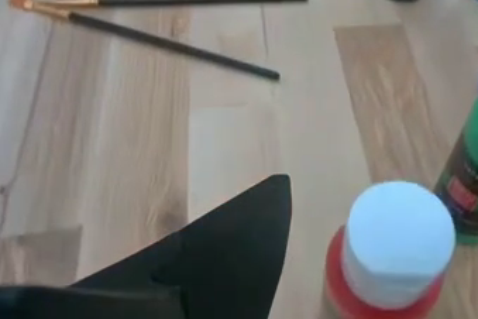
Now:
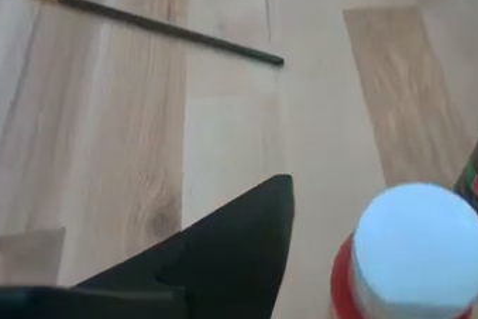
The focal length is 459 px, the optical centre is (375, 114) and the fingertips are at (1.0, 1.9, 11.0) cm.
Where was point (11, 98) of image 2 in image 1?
[29, 108]
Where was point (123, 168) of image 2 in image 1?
[133, 172]
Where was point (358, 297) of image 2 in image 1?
[349, 274]
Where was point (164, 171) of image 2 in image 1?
[171, 175]
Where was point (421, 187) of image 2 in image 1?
[401, 183]
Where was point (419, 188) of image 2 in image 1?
[397, 185]
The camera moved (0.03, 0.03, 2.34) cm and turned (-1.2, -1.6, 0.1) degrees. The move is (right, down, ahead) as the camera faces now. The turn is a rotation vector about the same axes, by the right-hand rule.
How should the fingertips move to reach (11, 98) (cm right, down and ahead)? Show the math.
In image 1: (29, 108)
Lens distortion: small
With the camera's turn undone = (29, 108) rotated by (1.2, 1.6, -0.1) degrees = (49, 99)
Parallax in x = 49 - 11 = 38 px
Pixels from centre = 49 - 375 = -326 px
Depth = (focal length * move right - pixels from centre * move ahead) / parallax = (459 * 0.03 - (-326) * 2.34) / 38 = (13.77 - (-762.84)) / 38 = 776.61 / 38 = 20.4 cm
Right of the camera ≈ -16.4 cm
Down from the camera ≈ -0.7 cm
Offset = (right, down, depth) - fingertips = (-16.4, -0.7, 20.4) - (1.0, 1.9, 11.0) = (-17.4, -2.6, 9.4) cm
If I closed now, would that point be between the fingertips? no
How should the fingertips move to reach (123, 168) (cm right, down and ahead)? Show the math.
In image 1: (133, 172)
Lens distortion: small
With the camera's turn undone = (133, 172) rotated by (1.2, 1.6, -0.1) degrees = (150, 162)
Parallax in x = 150 - 123 = 27 px
Pixels from centre = 150 - 375 = -225 px
Depth = (focal length * move right - pixels from centre * move ahead) / parallax = (459 * 0.03 - (-225) * 2.34) / 27 = (13.77 - (-526.5)) / 27 = 540.27 / 27 = 20.0 cm
Right of the camera = (x - centre x) * depth / focal length = (123 - 375) * 20.0 / 459 = -11.0 cm
Down from the camera = (y - centre y) * depth / focal length = (168 - 114) * 20.0 / 459 = 2.4 cm
Offset = (right, down, depth) - fingertips = (-11.0, 2.4, 20.0) - (1.0, 1.9, 11.0) = (-12.0, 0.5, 9.0) cm
If I closed now, would that point be between the fingertips? no
